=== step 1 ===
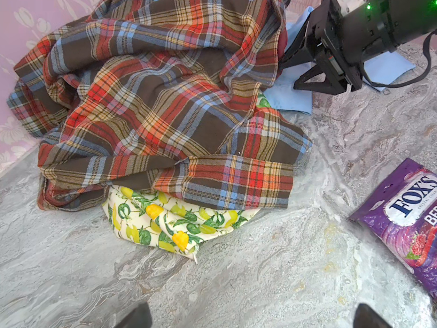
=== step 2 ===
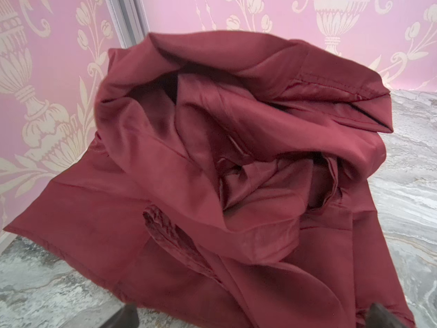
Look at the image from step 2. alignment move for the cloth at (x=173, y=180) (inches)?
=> 1.4 inches left; 1.6 inches up
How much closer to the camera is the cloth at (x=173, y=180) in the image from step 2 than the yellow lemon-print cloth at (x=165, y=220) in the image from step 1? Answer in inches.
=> 6.5 inches
